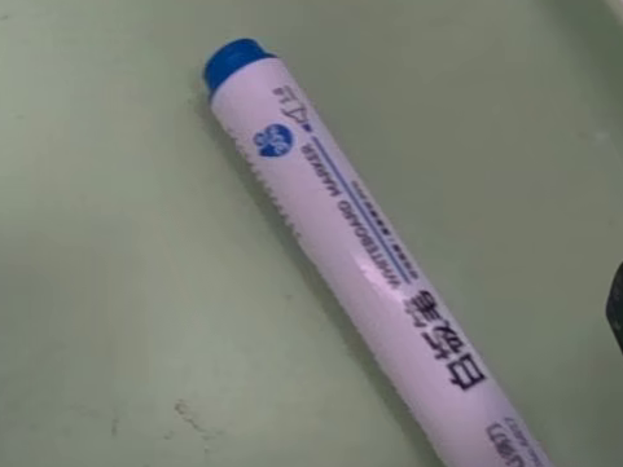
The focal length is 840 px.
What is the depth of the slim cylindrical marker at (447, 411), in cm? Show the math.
Physical size ≈ 1.5 cm
Opposite edges: (422, 429), (494, 380)
Apparent size = sqrt((494 - 422)^2 + (429 - 380)^2) = 87 px
Distance = focal length * physical size / apparent size = 840 * 1.5 / 87 = 14.5 cm
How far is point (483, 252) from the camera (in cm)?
16.2
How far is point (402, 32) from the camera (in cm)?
17.2
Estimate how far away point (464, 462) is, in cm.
14.2
